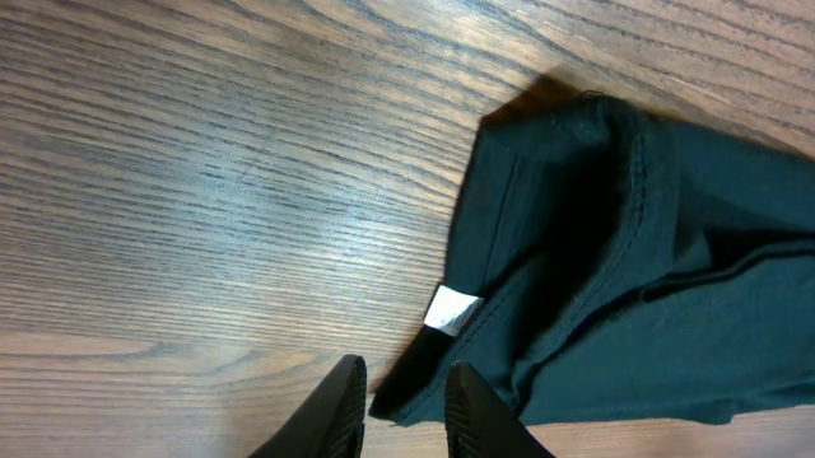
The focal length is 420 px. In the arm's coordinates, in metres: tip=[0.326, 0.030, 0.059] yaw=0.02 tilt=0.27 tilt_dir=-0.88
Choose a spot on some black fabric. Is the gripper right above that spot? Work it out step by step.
Black fabric: pixel (632, 233)
Spot straight below the gripper: (374, 208)
Offset right in the image ≈ 0.087 m
Offset up in the image ≈ -0.003 m
Image right, in the arm's axes = (cos(yaw), sin(yaw)) = (cos(0.02), sin(0.02)) = (1.000, 0.020)
Image up, in the arm's axes = (-sin(yaw), cos(yaw)) = (-0.020, 1.000)
Move = offset right × image right + offset up × image up = 0.087 × (1.000, 0.020) + (-0.003) × (-0.020, 1.000) = (0.087, -0.001) m
Goal = tip + move = (0.326, 0.030) + (0.087, -0.001) = (0.413, 0.029) m
Length of the move = √(0.087² + (-0.001)²) = 0.087 m
Lined up (within 0.02 m)? 0.087 ≥ 0.02, so no
